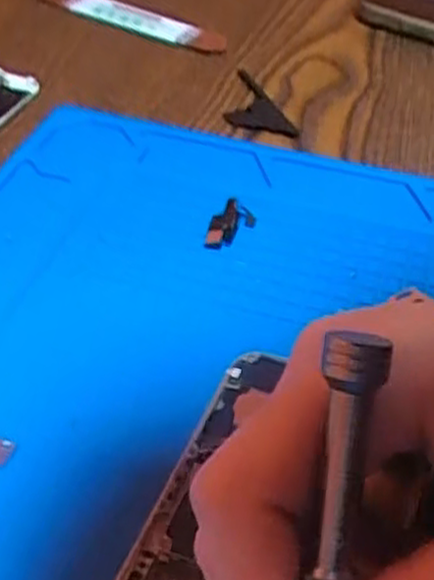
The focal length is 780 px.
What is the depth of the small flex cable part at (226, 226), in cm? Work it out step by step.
Edges: (245, 207), (207, 248)
Actual size ≈ 2.1 cm
Size in pixels = √((245 - 207)² + (248 - 207)²) = 56 px
Distance from the camera = focal length × actual size / size in pixels = 780 × 2.1 / 56 = 29.2 cm
